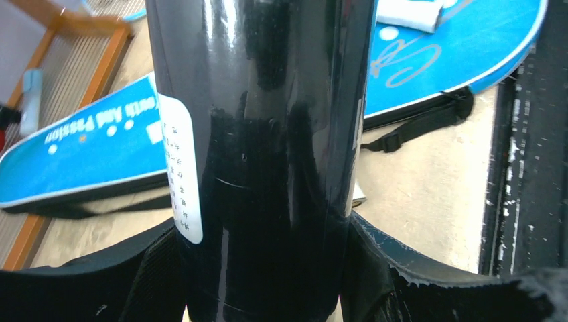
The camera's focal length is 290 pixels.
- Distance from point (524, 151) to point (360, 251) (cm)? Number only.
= 25.1
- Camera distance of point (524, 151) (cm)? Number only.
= 26.3
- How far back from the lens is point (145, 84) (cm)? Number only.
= 39.2
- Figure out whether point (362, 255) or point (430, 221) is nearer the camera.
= point (362, 255)
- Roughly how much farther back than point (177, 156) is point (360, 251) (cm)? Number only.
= 2.9
